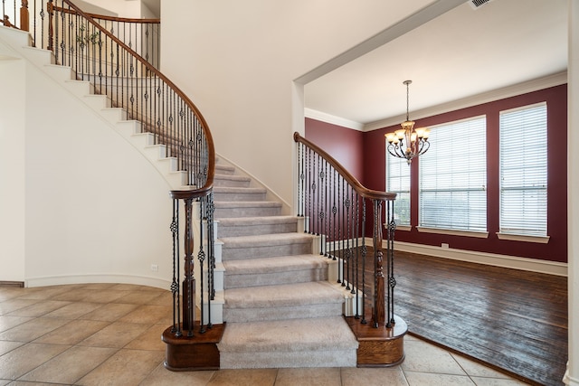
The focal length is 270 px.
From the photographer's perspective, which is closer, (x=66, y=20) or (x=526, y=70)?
(x=526, y=70)

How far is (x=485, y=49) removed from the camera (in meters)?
3.50

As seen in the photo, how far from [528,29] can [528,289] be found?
3.17m

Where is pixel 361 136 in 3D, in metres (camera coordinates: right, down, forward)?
(1.85, -1.46, 6.89)

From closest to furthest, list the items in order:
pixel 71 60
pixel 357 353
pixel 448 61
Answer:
1. pixel 357 353
2. pixel 448 61
3. pixel 71 60

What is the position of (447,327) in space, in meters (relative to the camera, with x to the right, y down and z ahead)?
(1.42, 1.22, 2.42)

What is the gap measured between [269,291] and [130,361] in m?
1.09

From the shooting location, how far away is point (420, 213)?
5859 mm

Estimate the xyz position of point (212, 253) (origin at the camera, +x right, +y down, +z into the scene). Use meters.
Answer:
(-0.65, 0.51, 2.25)

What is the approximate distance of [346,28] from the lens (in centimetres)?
273

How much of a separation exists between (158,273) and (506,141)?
5923 millimetres

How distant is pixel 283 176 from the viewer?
3.63m

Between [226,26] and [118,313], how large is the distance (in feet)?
14.4

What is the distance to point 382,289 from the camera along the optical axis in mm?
2125

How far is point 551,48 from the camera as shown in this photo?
346 cm

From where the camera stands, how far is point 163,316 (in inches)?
104

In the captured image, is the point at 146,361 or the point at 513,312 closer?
the point at 146,361

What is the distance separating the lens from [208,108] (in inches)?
188

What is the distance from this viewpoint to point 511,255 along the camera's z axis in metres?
4.59

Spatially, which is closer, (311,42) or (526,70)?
(311,42)

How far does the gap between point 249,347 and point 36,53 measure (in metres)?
4.51

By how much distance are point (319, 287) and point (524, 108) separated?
4799mm

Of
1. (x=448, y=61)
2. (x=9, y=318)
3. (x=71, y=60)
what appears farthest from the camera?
(x=71, y=60)
